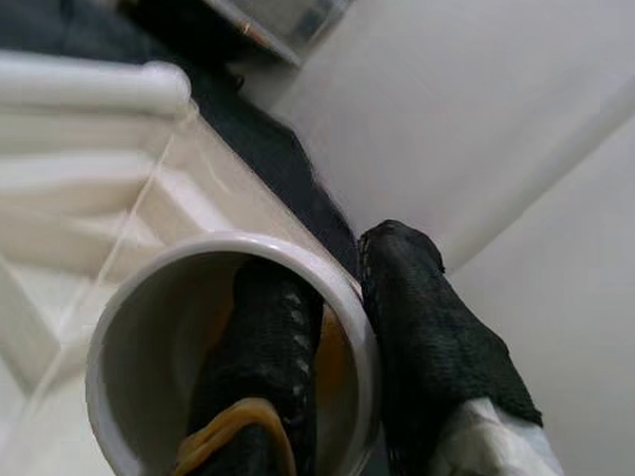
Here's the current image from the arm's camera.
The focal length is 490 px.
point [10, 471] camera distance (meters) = 0.183
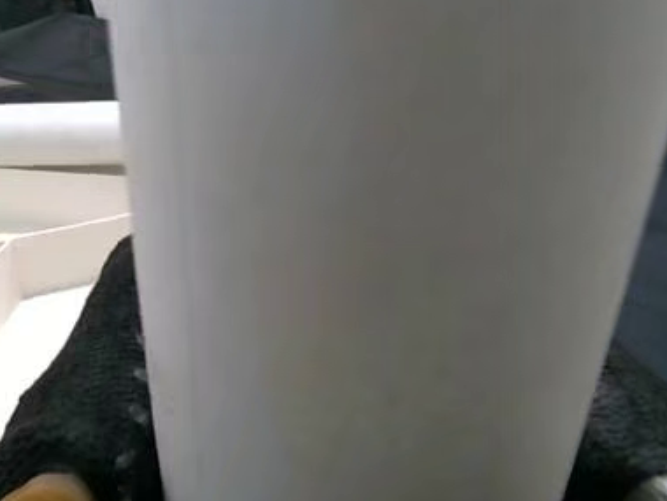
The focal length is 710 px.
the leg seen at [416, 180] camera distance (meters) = 0.050
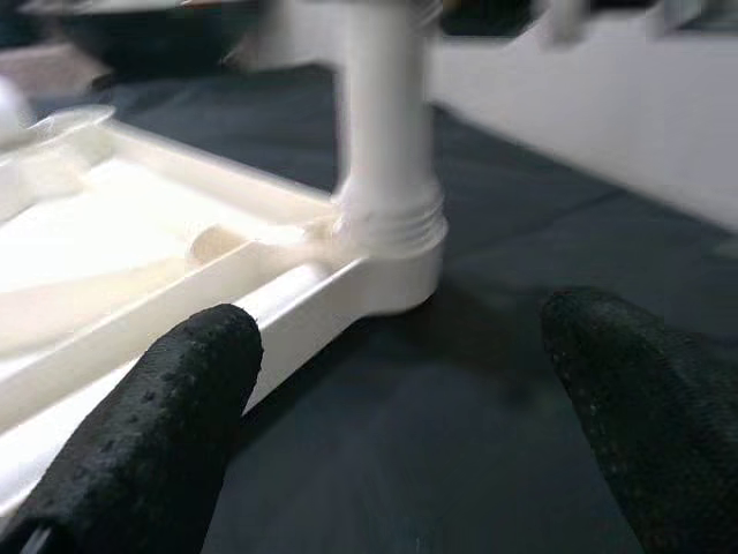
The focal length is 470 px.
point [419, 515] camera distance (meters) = 0.160
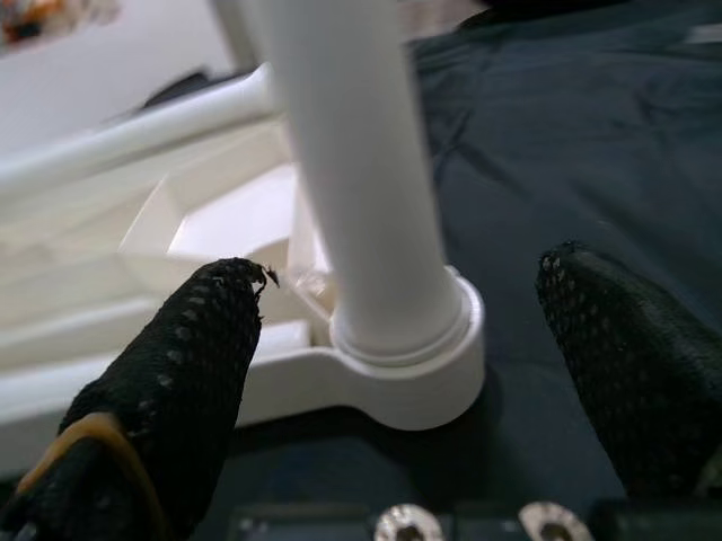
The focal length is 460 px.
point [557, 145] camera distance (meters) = 0.309
